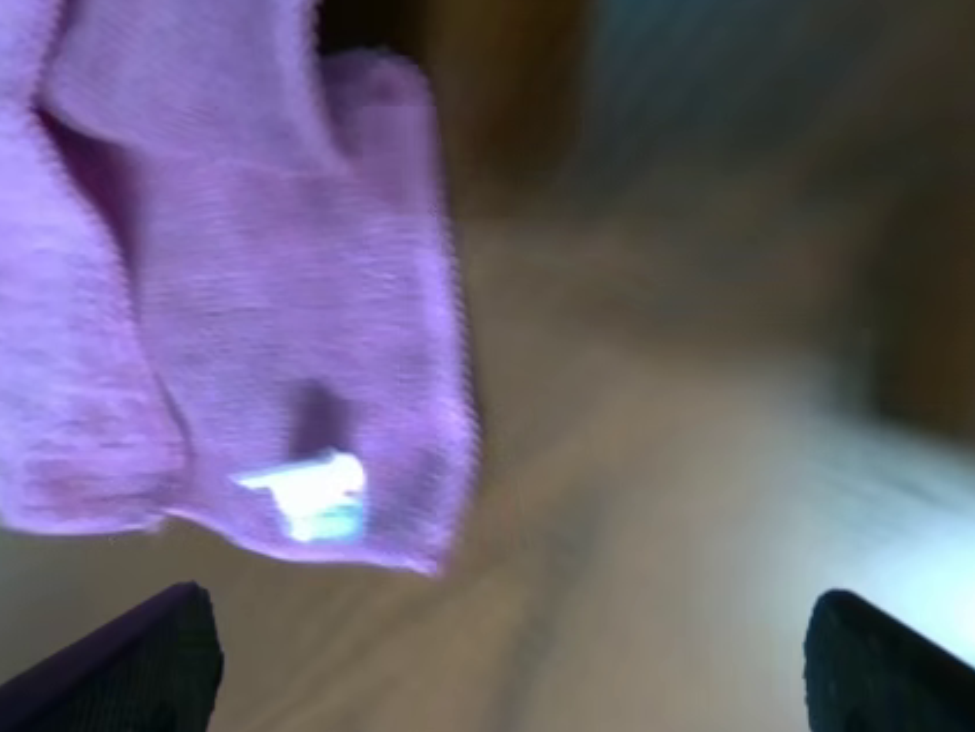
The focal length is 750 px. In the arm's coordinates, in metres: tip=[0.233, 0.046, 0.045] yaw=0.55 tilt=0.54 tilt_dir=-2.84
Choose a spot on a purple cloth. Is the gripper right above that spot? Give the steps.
Purple cloth: at (86, 81)
Going straight down, the gripper lands at: (654, 479)
Gap right in the image: about -0.114 m
Gap up in the image: about 0.072 m
Image right, in the arm's axes = (cos(yaw), sin(yaw)) = (cos(0.55), sin(0.55)) = (0.853, 0.523)
Image up, in the arm's axes = (-sin(yaw), cos(yaw)) = (-0.523, 0.853)
Move = gap right * image right + gap up * image up = -0.114 * (0.853, 0.523) + 0.072 * (-0.523, 0.853) = (-0.135, 0.002) m
New position = tip + move = (0.233, 0.046) + (-0.135, 0.002) = (0.098, 0.048) m
Length of the move = sqrt((-0.135)^2 + 0.002^2) = 0.135 m
Lined up (within 0.02 m)? 0.135 >= 0.02, so no
